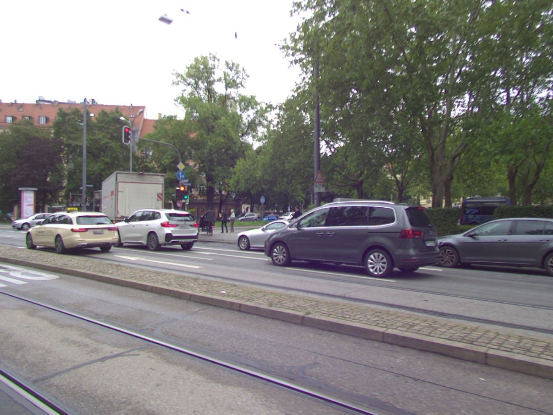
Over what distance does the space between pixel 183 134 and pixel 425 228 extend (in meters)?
57.7

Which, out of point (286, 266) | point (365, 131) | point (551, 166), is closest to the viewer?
point (286, 266)

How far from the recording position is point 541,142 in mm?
14509

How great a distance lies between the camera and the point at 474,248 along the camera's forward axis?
37.2ft

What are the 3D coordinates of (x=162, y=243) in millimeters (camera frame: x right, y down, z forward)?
(-4276, 1329, 15153)

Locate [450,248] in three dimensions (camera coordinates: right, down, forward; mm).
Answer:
(4929, 1132, 11789)

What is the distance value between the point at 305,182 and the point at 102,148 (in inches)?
1238

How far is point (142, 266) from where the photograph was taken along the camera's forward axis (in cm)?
1122

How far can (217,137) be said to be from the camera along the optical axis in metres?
56.4

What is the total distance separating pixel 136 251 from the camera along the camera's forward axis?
15.8 m

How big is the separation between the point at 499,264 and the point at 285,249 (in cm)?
564

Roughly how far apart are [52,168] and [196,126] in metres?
24.3

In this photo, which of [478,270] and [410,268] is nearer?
[410,268]

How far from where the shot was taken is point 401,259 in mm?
8956

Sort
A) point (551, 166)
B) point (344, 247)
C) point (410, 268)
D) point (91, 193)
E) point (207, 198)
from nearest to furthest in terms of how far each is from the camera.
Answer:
point (410, 268) < point (344, 247) < point (551, 166) < point (91, 193) < point (207, 198)

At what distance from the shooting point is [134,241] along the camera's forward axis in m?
16.2

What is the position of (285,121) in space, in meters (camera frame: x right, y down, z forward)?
(0.66, -6.48, 31.82)

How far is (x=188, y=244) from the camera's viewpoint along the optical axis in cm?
1620

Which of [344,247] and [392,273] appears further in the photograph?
[344,247]

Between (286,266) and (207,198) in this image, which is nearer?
(286,266)

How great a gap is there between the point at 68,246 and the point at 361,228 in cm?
992

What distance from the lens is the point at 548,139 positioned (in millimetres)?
14303

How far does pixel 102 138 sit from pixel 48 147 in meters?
6.55
